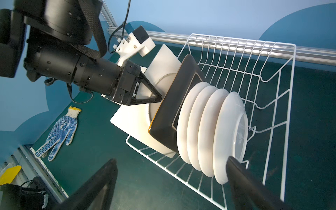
Query: State the lateral offset of the cream square plate seen at (131,123) with respect to the gripper tips.
Result: left by 2.9 in
Query: What's the remaining forward stroke to the round plates seen at (209,127)?
Result: 4.4 in
Query: Tell me the sideways offset of the round plates seen at (209,127) relative to the end effector.
Result: right by 3.1 in
